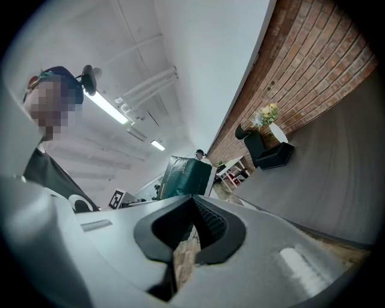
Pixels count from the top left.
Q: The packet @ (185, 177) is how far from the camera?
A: 0.13 m
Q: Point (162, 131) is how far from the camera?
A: 3.46 m
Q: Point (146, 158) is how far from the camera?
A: 5.07 m
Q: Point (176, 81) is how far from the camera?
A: 1.63 m
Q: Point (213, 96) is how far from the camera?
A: 1.14 m
